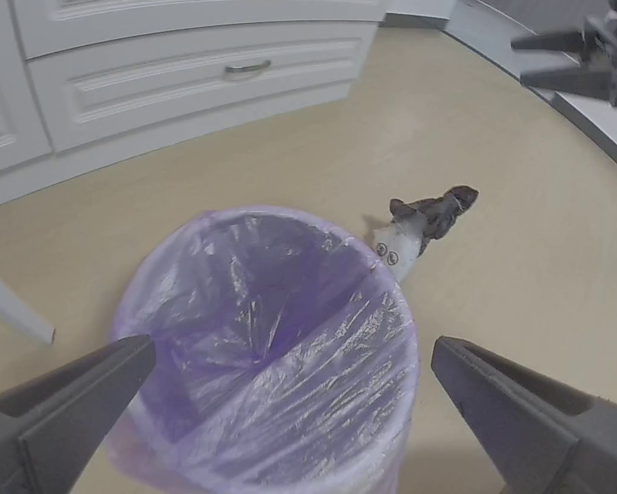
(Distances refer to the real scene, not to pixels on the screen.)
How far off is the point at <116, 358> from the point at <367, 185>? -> 67.1 cm.
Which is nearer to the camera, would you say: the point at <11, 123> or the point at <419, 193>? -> The point at <11, 123>.
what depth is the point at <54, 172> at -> 46.0 cm.
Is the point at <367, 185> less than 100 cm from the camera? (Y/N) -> Y.
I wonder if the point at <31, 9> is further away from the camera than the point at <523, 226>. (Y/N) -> N.
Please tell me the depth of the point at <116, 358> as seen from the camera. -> 7.7 cm.
